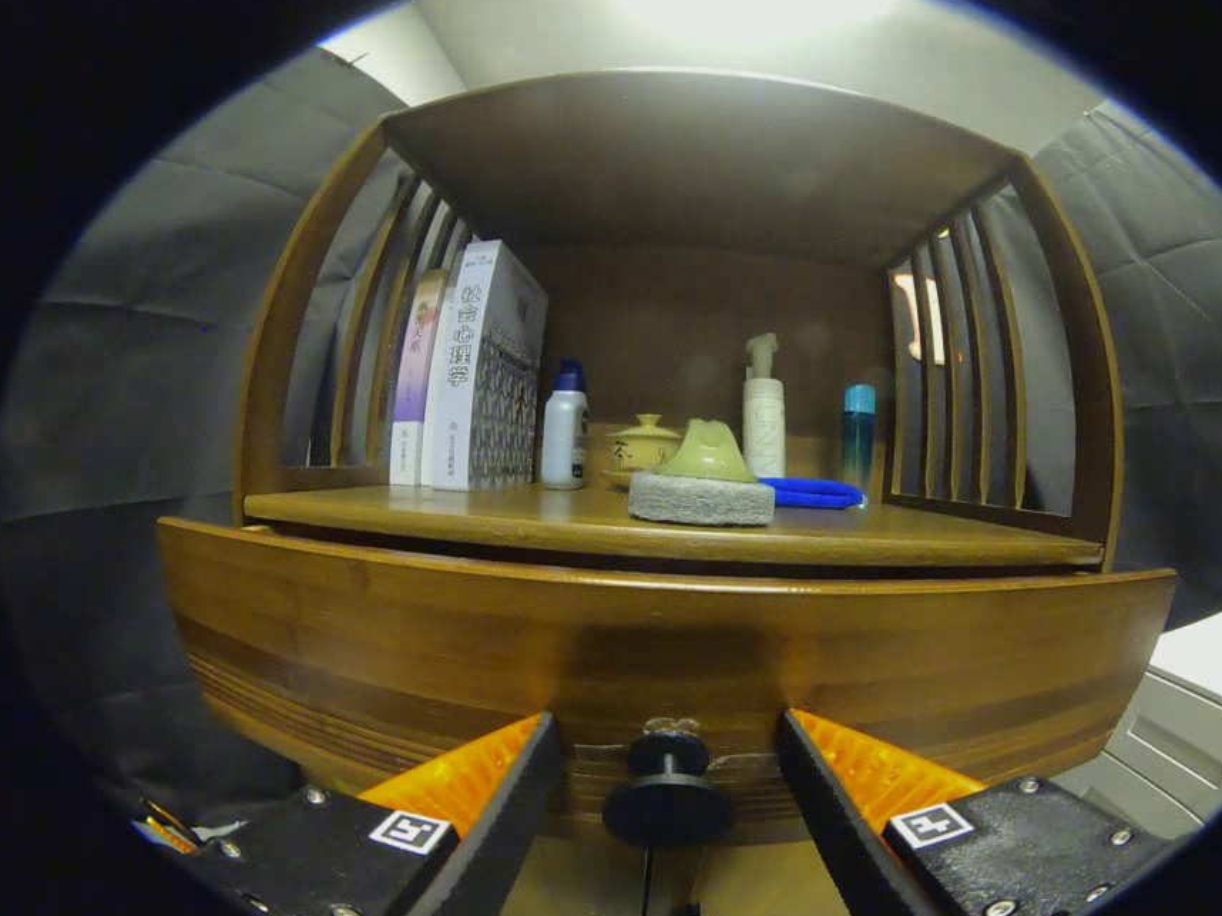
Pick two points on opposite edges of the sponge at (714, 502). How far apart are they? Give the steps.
Real size: about 6.9 cm
Edges: (630, 493), (773, 509)
Size in the image = sqrt((773 - 630)^2 + (509 - 493)^2) = 144 px
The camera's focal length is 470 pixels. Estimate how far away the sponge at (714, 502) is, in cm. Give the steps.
Distance from the camera = focal length * real size / size in the image = 470 * 6.9 / 144 = 22.5 cm
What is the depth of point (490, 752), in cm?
11.4
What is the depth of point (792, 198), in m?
0.36
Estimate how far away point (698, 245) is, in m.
0.50
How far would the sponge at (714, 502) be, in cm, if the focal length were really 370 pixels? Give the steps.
Distance from the camera = focal length * real size / size in the image = 370 * 6.9 / 144 = 17.7 cm
